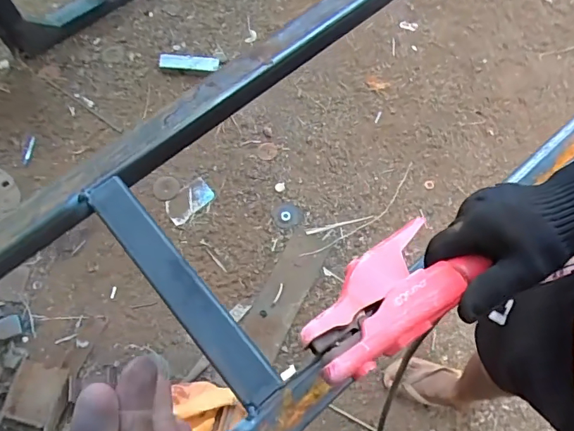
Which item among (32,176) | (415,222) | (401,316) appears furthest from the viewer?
(32,176)

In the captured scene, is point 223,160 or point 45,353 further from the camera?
point 223,160

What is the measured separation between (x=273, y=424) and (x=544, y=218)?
27.7 cm

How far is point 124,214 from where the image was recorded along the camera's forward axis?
459 mm

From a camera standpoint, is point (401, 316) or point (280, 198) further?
point (280, 198)

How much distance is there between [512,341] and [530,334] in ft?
0.124

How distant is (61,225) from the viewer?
1.509ft

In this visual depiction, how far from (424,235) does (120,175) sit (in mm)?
1073

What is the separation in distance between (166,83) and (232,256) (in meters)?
0.638

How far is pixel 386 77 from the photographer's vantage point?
1.554 m

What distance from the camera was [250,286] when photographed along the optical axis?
1304mm

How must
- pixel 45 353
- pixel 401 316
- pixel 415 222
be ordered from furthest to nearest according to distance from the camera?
pixel 45 353
pixel 415 222
pixel 401 316

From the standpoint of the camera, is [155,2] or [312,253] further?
[155,2]

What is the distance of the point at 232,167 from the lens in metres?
1.416

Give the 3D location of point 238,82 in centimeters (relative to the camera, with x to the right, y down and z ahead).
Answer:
(-5.4, -14.9, 50.2)

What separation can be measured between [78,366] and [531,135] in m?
1.537

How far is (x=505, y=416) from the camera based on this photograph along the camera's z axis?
3.887ft

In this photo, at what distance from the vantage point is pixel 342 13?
1.786ft

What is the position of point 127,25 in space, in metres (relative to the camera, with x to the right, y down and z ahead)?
(-0.540, -0.641, 1.517)

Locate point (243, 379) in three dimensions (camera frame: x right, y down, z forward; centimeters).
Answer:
(-3.8, 14.6, 39.9)

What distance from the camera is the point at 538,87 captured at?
1.561 metres

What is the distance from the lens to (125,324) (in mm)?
1246

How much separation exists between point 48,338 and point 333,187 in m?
0.918
